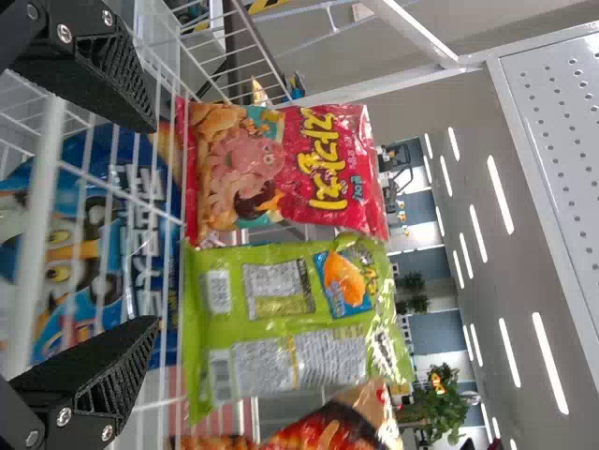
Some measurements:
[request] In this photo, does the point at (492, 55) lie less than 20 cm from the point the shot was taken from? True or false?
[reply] False
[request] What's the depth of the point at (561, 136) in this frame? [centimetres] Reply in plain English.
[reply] About 38.5 cm.
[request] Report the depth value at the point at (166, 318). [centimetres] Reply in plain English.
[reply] 38.4 cm, roughly.
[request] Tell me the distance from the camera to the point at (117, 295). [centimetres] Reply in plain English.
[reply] That's 36.2 cm.
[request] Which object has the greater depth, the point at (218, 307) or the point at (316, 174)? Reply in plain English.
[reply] The point at (316, 174) is more distant.
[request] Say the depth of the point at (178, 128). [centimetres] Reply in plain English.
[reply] I'd estimate 41.3 cm.
